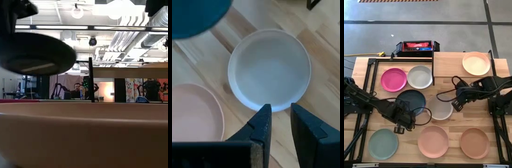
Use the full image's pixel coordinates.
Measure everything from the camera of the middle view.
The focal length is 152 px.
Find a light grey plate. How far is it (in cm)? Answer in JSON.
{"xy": [269, 70], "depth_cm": 35.7}
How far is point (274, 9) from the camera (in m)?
0.37
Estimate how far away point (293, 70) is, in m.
0.35
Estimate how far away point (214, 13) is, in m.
0.28
